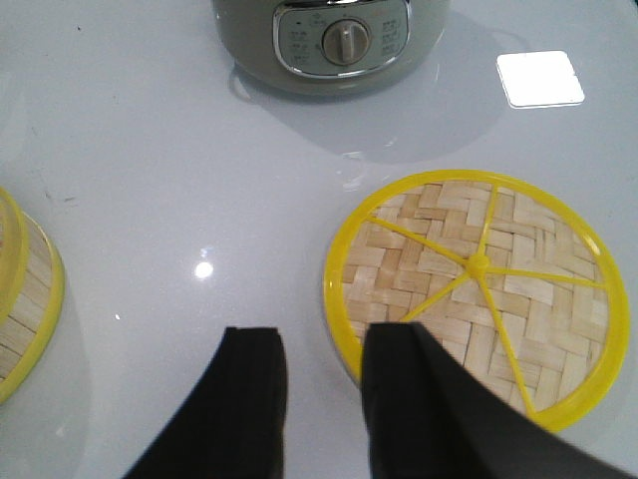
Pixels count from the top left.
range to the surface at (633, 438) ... 32.8 cm
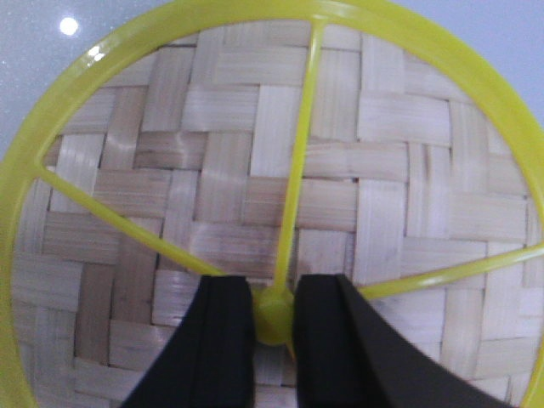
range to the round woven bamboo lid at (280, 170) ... 13.5 cm
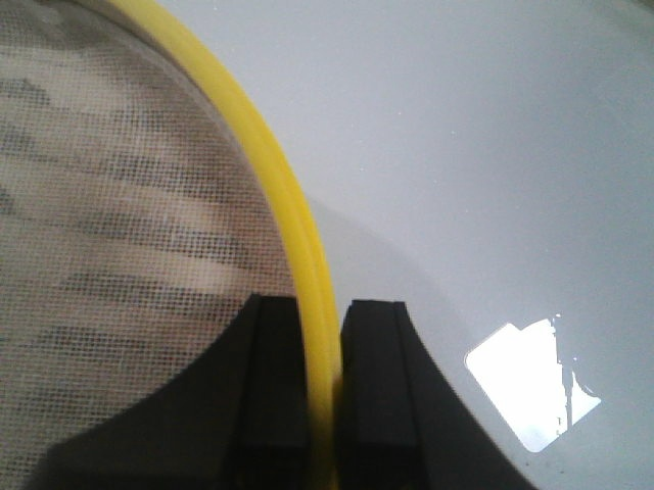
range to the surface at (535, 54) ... 24.9 cm
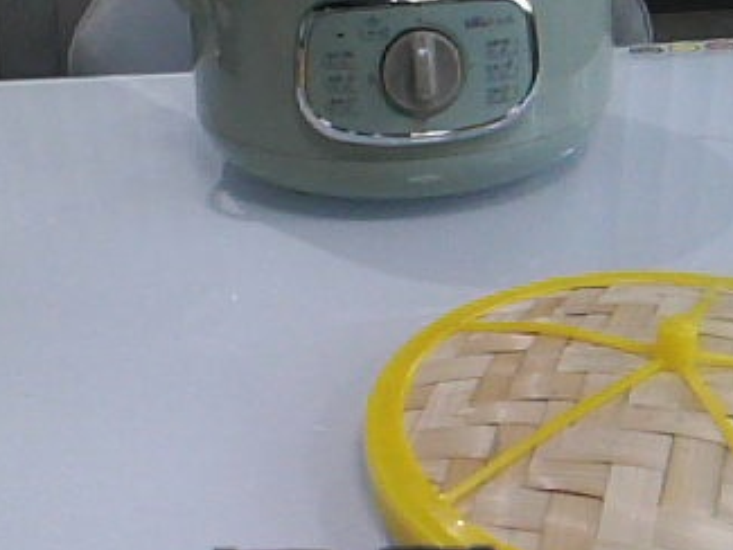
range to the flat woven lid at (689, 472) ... 34.7 cm
